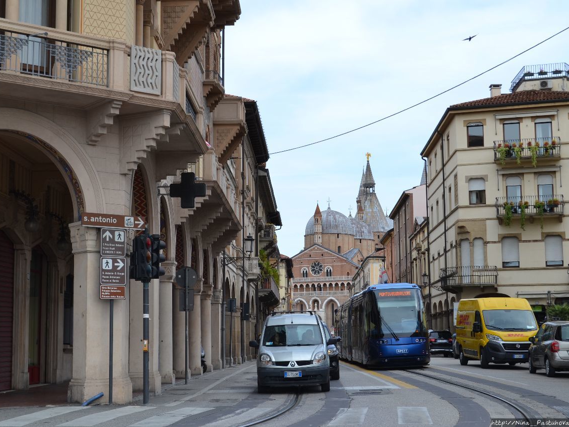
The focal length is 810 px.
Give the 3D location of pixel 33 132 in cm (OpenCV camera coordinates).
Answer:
(-461, -149, 1489)

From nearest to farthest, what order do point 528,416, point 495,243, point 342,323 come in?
point 528,416 < point 342,323 < point 495,243

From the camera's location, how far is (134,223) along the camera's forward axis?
1595cm

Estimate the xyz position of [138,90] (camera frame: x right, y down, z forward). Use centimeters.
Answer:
(-273, -230, 1518)

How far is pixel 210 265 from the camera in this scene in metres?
31.6

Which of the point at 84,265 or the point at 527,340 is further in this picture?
the point at 527,340

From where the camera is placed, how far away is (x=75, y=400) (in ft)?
49.2

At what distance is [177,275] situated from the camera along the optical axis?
21847 millimetres

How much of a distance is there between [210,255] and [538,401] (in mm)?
18773

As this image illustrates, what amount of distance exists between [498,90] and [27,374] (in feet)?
160

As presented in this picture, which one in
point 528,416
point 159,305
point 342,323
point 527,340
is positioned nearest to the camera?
point 528,416

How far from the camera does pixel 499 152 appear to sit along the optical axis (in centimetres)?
5176

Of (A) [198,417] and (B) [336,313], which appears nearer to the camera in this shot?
(A) [198,417]

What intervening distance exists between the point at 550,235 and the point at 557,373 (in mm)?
28165

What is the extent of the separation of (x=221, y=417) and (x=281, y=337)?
23.3ft

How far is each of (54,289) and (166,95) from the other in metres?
8.68

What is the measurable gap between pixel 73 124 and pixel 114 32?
6.90 ft

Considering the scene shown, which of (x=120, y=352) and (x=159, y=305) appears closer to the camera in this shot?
(x=120, y=352)

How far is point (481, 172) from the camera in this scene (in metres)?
53.2

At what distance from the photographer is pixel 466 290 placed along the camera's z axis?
53143mm

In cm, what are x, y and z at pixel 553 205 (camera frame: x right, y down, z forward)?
(1697, -50, 5098)

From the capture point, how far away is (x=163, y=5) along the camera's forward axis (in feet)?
66.2

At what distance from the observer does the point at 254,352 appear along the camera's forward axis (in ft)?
202
